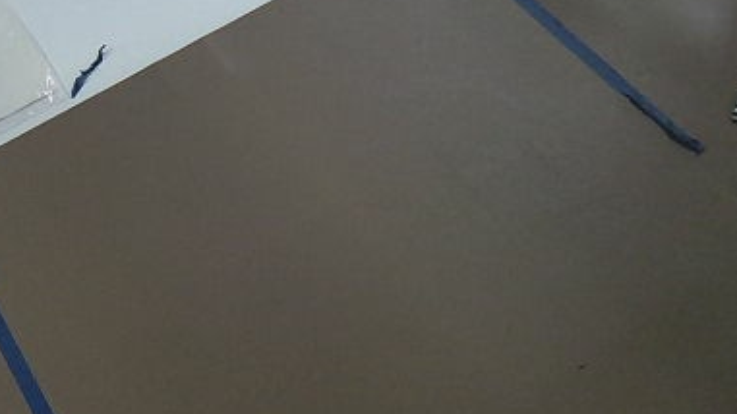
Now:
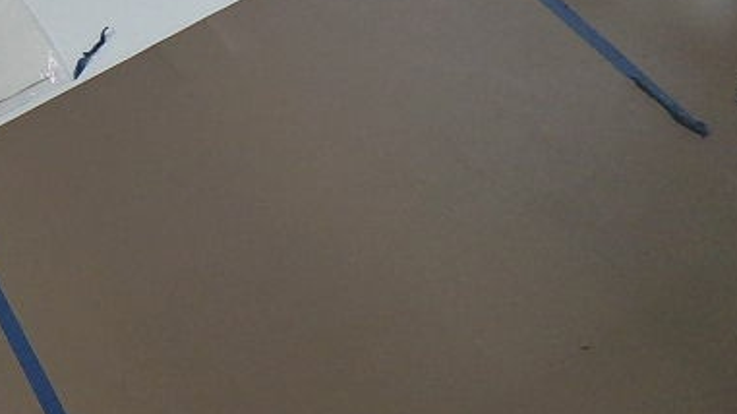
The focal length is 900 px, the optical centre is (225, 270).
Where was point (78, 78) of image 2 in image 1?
[76, 97]
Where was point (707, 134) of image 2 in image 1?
[701, 151]
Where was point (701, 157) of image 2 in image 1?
[696, 174]
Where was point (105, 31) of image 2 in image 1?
[103, 49]
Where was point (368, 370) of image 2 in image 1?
[366, 390]
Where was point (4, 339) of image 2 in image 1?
[3, 360]
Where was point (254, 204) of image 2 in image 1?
[251, 223]
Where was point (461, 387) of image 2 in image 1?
[458, 407]
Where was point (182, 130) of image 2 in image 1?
[179, 150]
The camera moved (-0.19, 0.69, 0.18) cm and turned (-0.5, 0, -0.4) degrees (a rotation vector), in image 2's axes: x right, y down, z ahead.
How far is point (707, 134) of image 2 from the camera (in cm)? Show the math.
In image 1: (701, 151)
Lens distortion: small
Corrected for the turn = (701, 151) rotated by (0.5, 0, 0.4) degrees = (702, 146)
Parallax in y = 146 − 134 = 12 px
Pixels from centre = 146 − 270 = -124 px
Depth = (focal length × move down − pixels from centre × move ahead) / parallax = (900 × 0.69 − (-124) × 0.18) / 12 = (621 − (-22.32)) / 12 = 643.32 / 12 = 53.6 cm
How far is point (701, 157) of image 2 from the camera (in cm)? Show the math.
In image 1: (696, 174)
Lens distortion: small
Corrected for the turn = (696, 174) rotated by (0.5, 0, 0.4) degrees = (697, 169)
Parallax in y = 169 − 157 = 12 px
Pixels from centre = 169 − 270 = -101 px
Depth = (focal length × move down − pixels from centre × move ahead) / parallax = (900 × 0.69 − (-101) × 0.18) / 12 = (621 − (-18.18)) / 12 = 639.18 / 12 = 53.3 cm
